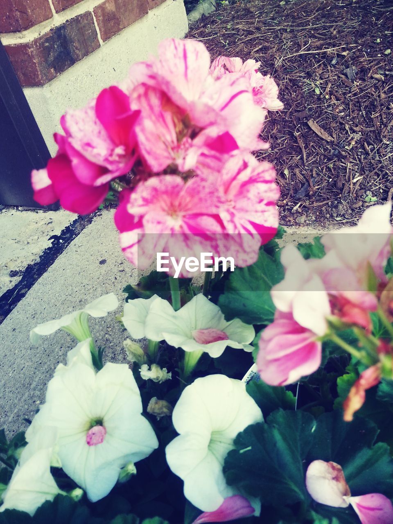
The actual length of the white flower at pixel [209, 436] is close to 0.076 m.
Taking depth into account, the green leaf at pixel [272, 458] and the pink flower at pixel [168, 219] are 0.158 m apart.
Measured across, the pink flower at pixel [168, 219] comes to 0.045 m.
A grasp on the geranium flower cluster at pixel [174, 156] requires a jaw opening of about 0.105 m.
